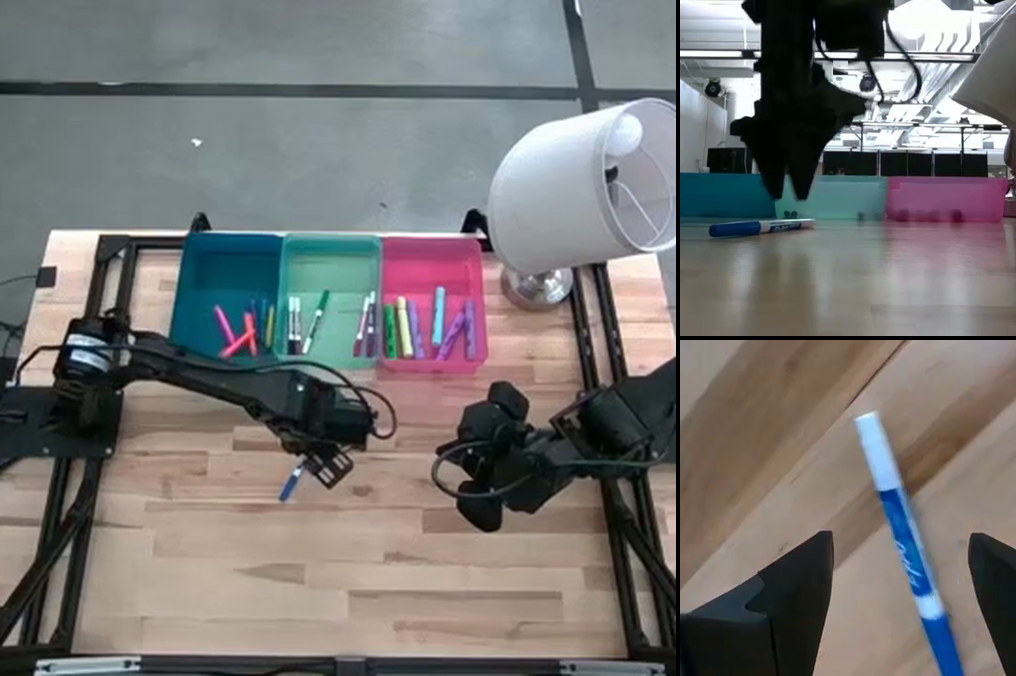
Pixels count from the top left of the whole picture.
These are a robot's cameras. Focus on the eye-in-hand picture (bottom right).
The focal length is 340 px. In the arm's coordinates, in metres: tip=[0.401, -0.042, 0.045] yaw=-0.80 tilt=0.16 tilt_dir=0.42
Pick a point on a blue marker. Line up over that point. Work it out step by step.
Blue marker: pixel (901, 536)
Spot straight below the gripper: (898, 524)
Offset right in the image ≈ 0.001 m
Offset up in the image ≈ -0.005 m
Image right, in the arm's axes = (cos(yaw), sin(yaw)) = (cos(-0.80), sin(-0.80)) = (0.697, -0.717)
Image up, in the arm's axes = (-sin(yaw), cos(yaw)) = (0.717, 0.697)
Move = offset right × image right + offset up × image up = 0.001 × (0.697, -0.717) + (-0.005) × (0.717, 0.697) = (-0.003, -0.004) m
New position = tip + move = (0.401, -0.042) + (-0.003, -0.004) = (0.398, -0.046) m
Distance to move = √((-0.003)² + (-0.004)²) = 0.005 m
Lined up to begin with (within 0.02 m)? 0.005 < 0.02, so yes
